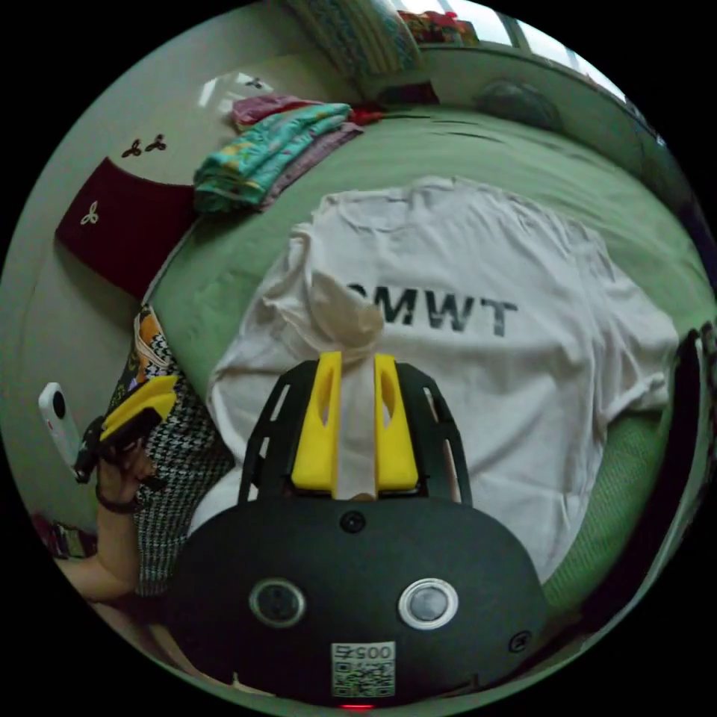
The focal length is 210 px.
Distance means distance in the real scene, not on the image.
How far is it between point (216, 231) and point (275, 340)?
51.7cm

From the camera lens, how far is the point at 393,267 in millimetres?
207

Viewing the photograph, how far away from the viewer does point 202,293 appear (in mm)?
361

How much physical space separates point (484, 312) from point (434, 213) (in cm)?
14.6

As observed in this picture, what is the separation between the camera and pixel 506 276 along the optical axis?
0.554 feet

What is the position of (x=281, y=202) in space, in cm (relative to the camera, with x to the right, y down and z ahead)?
(-18.7, -38.3, 38.8)

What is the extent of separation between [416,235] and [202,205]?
2.227ft

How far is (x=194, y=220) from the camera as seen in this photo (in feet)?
1.572

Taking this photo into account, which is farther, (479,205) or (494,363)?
(479,205)

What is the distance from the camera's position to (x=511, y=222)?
18.1 cm

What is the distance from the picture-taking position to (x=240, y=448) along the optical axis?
228mm

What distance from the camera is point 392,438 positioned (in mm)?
72

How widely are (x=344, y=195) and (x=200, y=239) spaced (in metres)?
0.527

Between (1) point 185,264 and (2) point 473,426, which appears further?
(1) point 185,264

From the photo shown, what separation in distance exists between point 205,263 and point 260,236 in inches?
7.58

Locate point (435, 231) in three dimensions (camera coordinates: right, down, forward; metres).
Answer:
(0.086, -0.152, 0.204)

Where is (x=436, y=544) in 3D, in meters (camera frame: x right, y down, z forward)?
(0.019, 0.045, 0.038)

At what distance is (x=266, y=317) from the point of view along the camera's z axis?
0.254 metres

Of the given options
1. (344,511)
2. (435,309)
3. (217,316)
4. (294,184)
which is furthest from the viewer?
(294,184)

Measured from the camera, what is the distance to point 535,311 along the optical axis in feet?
0.485

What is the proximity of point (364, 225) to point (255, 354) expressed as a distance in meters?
0.218

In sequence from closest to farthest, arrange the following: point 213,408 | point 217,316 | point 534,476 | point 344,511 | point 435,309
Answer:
point 344,511 < point 534,476 < point 435,309 < point 213,408 < point 217,316

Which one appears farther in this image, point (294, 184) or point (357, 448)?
point (294, 184)
